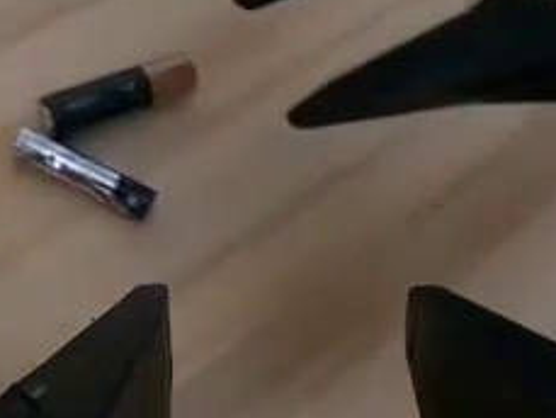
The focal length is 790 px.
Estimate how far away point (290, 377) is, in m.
0.228
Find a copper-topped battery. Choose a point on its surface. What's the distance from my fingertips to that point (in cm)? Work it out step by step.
Where the fingertips would meet: pixel (289, 320), depth: about 11.0 cm
Copper-topped battery: pixel (149, 86), depth: about 24.0 cm
Ahead = object depth - fingertip depth = 24.0 - 11.0 = 13.0 cm
Right of the fingertips: about -3.1 cm
Down from the fingertips: about -4.8 cm
Straight-line distance = sqrt(ahead^2 + right^2 + down^2) = sqrt(13.0^2 + (-3.1)^2 + (-4.8)^2) = 14.2 cm
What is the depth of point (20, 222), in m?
0.222
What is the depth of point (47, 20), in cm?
25.0
